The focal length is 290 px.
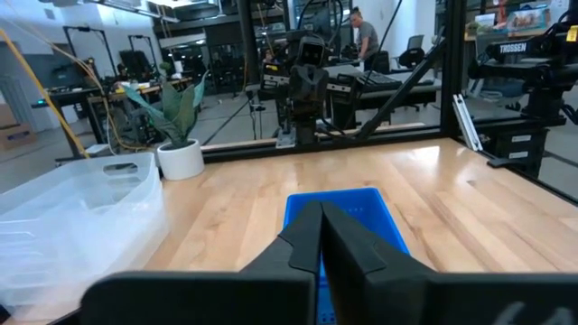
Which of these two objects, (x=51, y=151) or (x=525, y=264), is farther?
(x=51, y=151)

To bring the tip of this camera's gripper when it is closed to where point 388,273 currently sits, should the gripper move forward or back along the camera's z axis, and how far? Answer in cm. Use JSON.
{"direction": "back", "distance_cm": 5.3}

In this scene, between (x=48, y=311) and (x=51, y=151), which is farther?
(x=51, y=151)

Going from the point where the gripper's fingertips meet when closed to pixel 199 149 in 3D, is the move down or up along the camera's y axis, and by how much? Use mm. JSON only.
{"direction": "up", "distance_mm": 58}

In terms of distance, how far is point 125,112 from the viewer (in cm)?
436.0

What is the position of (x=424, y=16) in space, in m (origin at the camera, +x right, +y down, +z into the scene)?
(1.934, -2.157, 4.203)

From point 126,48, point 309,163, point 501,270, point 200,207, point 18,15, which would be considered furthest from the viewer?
point 126,48

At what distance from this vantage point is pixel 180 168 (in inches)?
26.40

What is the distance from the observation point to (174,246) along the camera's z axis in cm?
42.6

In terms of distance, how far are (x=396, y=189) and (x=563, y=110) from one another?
588mm

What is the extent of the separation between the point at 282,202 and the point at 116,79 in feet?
14.496

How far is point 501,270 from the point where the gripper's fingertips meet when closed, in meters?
0.303

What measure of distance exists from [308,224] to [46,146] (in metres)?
6.593

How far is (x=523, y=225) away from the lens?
37.2 cm

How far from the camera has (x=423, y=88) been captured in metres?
1.045

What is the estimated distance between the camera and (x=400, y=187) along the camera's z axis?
0.514 m

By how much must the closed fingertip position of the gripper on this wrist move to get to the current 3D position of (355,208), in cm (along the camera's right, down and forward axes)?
(7.1, 3.6, 26.1)

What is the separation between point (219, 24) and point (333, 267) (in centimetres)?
398.1

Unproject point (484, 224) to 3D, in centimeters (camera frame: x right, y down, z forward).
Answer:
(25.6, 7.8, 38.4)

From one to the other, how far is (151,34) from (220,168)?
486.6 centimetres

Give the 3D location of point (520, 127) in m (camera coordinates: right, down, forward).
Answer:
(0.571, -0.094, 0.721)

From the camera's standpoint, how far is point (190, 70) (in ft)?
14.814

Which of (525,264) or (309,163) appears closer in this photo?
(525,264)

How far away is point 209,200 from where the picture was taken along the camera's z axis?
55.9 cm

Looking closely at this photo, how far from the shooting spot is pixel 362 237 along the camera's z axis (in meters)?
0.074

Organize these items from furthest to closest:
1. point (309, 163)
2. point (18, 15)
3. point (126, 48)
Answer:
point (126, 48), point (18, 15), point (309, 163)

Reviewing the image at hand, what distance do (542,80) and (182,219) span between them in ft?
2.879
